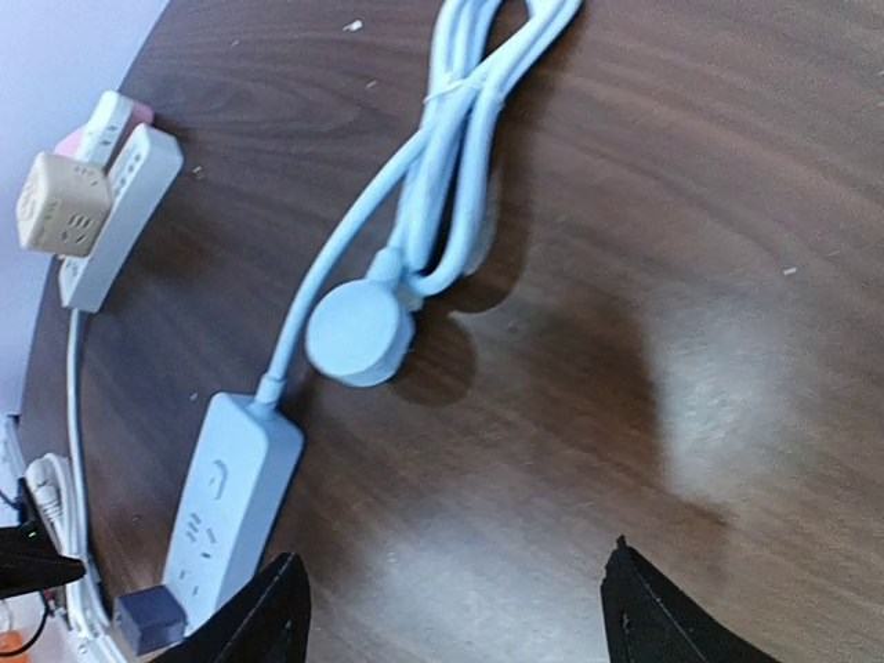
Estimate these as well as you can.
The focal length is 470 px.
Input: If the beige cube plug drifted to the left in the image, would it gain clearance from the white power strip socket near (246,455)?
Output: yes
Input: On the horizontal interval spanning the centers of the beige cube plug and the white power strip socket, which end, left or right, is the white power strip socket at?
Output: right
